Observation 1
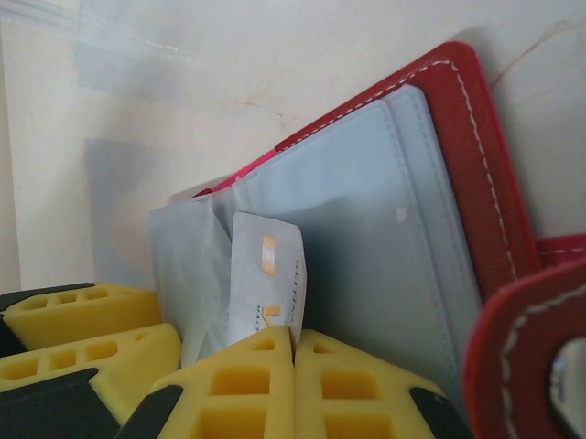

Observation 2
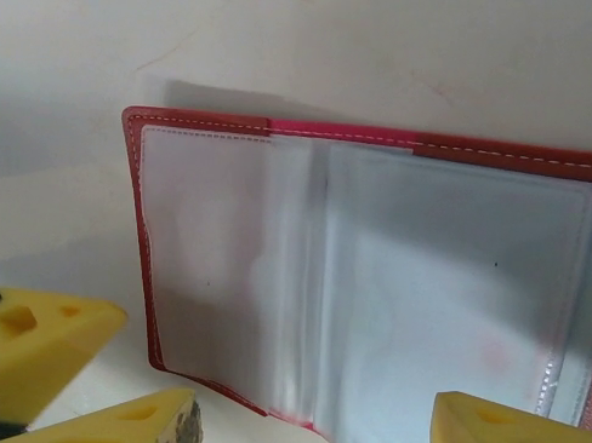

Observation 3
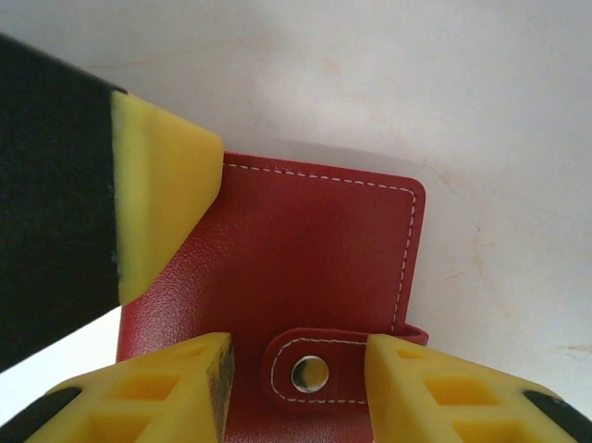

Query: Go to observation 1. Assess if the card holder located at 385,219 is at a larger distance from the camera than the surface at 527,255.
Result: yes
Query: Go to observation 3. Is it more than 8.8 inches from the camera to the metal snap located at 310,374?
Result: no
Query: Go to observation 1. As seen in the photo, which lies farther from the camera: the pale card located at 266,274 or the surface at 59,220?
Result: The surface at 59,220 lies farther out.
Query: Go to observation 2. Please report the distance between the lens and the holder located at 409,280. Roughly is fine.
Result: It's about 5 inches away.
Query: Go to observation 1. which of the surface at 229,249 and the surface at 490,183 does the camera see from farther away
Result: The farther one is the surface at 229,249.
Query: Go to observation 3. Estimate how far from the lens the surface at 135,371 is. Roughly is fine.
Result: It's roughly 3 inches from the lens.
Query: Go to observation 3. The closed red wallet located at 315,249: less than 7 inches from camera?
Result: yes
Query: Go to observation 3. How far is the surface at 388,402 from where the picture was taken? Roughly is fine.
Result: About 3 inches.
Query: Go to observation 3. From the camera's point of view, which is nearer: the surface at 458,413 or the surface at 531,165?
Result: Closer: the surface at 458,413
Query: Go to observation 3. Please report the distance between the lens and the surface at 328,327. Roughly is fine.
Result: 4 inches, roughly.
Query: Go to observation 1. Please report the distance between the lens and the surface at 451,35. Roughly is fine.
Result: 3 inches from the camera.
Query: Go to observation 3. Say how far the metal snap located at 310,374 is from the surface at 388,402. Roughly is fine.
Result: Estimated: 1 inch.
